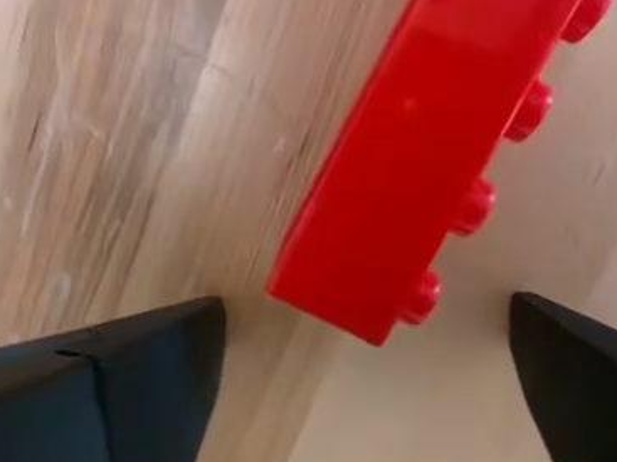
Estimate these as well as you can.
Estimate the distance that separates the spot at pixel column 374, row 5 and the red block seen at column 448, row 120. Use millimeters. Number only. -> 32
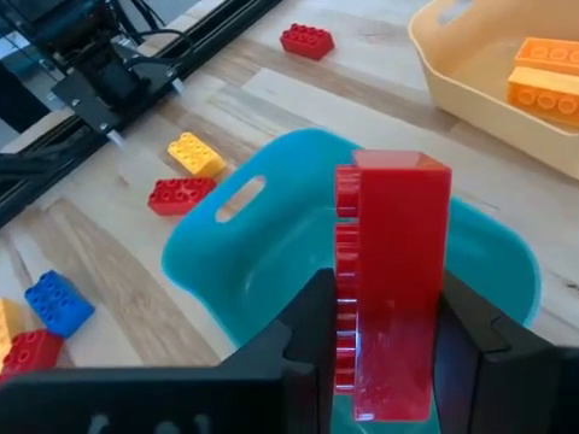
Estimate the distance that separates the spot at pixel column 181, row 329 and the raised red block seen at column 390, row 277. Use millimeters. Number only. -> 273
